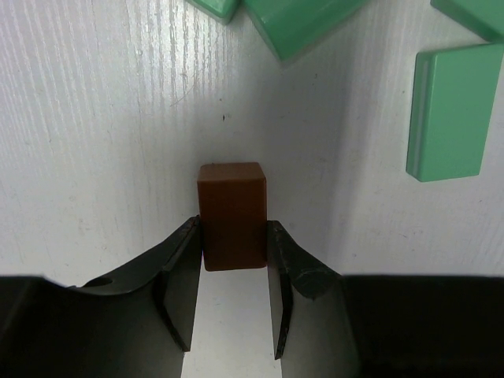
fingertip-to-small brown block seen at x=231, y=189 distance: 23 mm
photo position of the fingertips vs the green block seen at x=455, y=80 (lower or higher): lower
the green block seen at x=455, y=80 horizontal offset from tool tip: 95 mm to the right
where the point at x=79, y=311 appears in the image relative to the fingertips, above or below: below
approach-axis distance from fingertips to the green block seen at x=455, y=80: 38 mm
